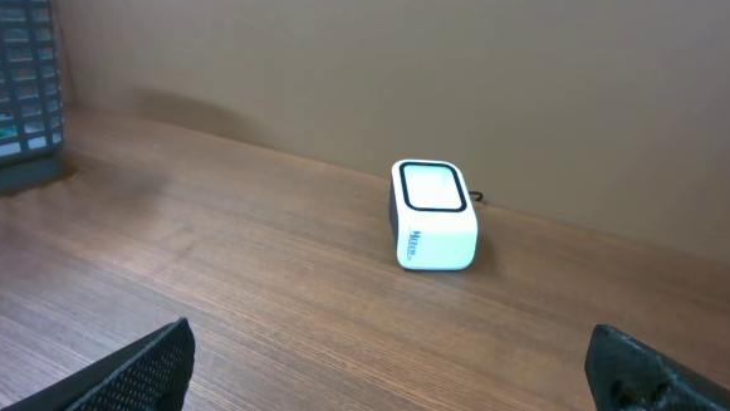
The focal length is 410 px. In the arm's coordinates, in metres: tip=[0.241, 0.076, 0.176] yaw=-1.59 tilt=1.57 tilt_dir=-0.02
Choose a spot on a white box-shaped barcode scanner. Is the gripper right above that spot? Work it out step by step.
White box-shaped barcode scanner: at (432, 214)
Spot straight below the gripper: below the image
Gap right in the image ≈ 0.058 m
Gap up in the image ≈ 0.327 m
Image right, in the arm's axes = (cos(yaw), sin(yaw)) = (cos(-1.59), sin(-1.59)) = (-0.019, -1.000)
Image up, in the arm's axes = (-sin(yaw), cos(yaw)) = (1.000, -0.019)
Move = gap right · image right + gap up · image up = 0.058 · (-0.019, -1.000) + 0.327 · (1.000, -0.019) = (0.326, -0.064) m
Target = tip + move = (0.241, 0.076) + (0.326, -0.064) = (0.567, 0.012) m
Distance to move = √(0.326² + (-0.064)²) = 0.332 m
Lined up (within 0.02 m)? 0.332 ≥ 0.02, so no
